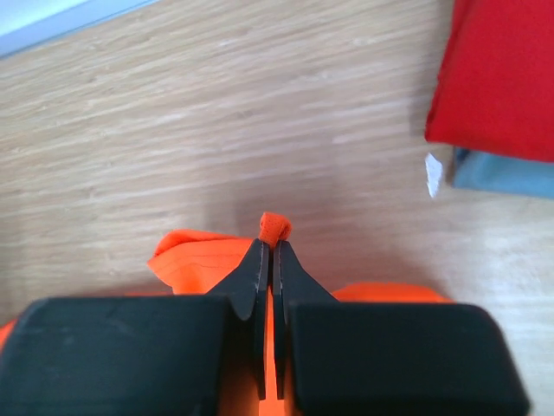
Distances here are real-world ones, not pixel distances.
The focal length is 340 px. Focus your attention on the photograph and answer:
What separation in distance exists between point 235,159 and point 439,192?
0.516 feet

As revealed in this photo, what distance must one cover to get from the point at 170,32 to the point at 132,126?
0.299 ft

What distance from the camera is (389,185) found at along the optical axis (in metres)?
0.243

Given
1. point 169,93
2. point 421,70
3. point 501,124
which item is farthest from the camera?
point 169,93

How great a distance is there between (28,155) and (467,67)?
414 millimetres

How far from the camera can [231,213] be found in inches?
11.19

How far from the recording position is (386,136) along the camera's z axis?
0.243 metres

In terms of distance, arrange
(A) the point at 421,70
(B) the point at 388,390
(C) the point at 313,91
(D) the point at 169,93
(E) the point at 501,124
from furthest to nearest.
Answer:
(D) the point at 169,93, (C) the point at 313,91, (A) the point at 421,70, (E) the point at 501,124, (B) the point at 388,390

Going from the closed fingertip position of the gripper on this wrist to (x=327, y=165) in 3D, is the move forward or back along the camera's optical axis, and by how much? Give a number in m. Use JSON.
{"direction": "forward", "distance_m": 0.108}

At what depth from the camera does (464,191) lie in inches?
8.96

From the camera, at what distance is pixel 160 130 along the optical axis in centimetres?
30.6

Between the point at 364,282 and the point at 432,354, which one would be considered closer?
the point at 432,354

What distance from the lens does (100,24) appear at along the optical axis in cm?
32.6

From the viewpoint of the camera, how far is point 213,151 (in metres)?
0.289

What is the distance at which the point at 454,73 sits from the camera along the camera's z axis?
0.606 ft

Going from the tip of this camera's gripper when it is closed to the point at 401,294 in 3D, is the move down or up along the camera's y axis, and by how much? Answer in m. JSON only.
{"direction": "down", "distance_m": 0.042}

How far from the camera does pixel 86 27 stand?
33.1 cm

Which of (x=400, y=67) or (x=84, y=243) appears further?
(x=84, y=243)

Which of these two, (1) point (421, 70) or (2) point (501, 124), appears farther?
(1) point (421, 70)

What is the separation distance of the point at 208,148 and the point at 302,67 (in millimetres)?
102

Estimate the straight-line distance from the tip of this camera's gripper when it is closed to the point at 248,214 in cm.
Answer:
13.2

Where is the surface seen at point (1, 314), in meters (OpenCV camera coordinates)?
(-0.315, 0.121, 0.381)

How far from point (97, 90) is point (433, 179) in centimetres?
31.4

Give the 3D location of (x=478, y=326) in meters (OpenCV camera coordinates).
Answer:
(0.020, 0.012, 0.033)

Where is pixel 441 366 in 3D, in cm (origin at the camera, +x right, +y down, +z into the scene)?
(1.5, 1.5, 3.1)

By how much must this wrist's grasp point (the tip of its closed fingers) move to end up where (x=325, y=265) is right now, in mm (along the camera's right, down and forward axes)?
(39, 26, 110)

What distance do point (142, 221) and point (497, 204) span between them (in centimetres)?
28.6
